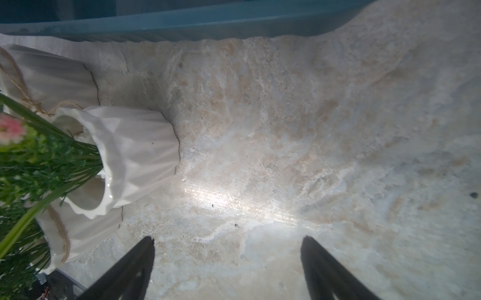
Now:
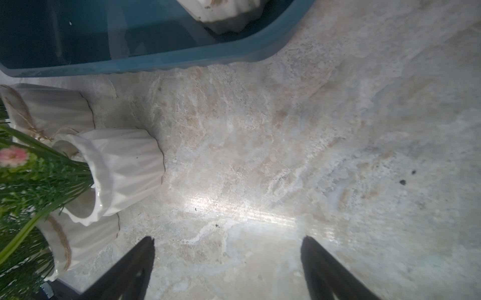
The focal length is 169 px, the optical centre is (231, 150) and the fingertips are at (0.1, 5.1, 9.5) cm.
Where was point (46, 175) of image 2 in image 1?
[47, 158]
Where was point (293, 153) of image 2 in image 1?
[339, 152]
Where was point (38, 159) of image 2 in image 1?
[38, 136]
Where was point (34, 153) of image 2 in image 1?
[33, 127]
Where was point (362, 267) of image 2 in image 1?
[406, 285]
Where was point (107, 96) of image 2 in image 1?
[116, 70]
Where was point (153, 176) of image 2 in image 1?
[168, 166]
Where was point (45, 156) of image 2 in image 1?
[45, 133]
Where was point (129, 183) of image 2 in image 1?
[143, 172]
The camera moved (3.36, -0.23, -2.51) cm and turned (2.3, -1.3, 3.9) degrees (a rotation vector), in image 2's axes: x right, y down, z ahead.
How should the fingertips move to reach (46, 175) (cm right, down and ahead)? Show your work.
Same point in image 1: (47, 158)
Lens distortion: small
Corrected for the turn = (47, 158) rotated by (-2.3, 1.3, -3.9) degrees = (56, 177)
Parallax in x = 56 − 46 = 10 px
Pixels from centre = 56 − 231 = -175 px
Depth = (focal length × move right − pixels from centre × move ahead) / parallax = (169 × 3.36 − (-175) × (-2.51)) / 10 = (567.84 − 439.25) / 10 = 128.59 / 10 = 12.9 cm
Right of the camera = (x − centre x) × depth / focal length = (46 − 231) × 12.9 / 169 = -14.1 cm
Down from the camera = (y − centre y) × depth / focal length = (175 − 150) × 12.9 / 169 = 1.9 cm
From the fingertips = (right, down, depth) − fingertips = (-14.1, 1.9, 12.9) − (0.1, 5.1, 9.5) = (-14.2, -3.2, 3.4) cm
Would the fingertips close on that exact spot? no
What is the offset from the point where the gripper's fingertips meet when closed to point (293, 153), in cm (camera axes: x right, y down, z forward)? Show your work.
Same point in image 1: (339, 152)
Lens distortion: small
Corrected for the turn = (339, 152) rotated by (-2.3, 1.3, -3.9) degrees = (345, 151)
Parallax in x = 345 − 293 = 52 px
Pixels from centre = 345 − 231 = 114 px
Depth = (focal length × move right − pixels from centre × move ahead) / parallax = (169 × 3.36 − 114 × (-2.51)) / 52 = (567.84 − (-286.14)) / 52 = 853.98 / 52 = 16.4 cm
Right of the camera = (x − centre x) × depth / focal length = (293 − 231) × 16.4 / 169 = 6.0 cm
Down from the camera = (y − centre y) × depth / focal length = (153 − 150) × 16.4 / 169 = 0.3 cm
From the fingertips = (right, down, depth) − fingertips = (6.0, 0.3, 16.4) − (0.1, 5.1, 9.5) = (5.9, -4.8, 6.9) cm
Would the fingertips close on that exact spot? no
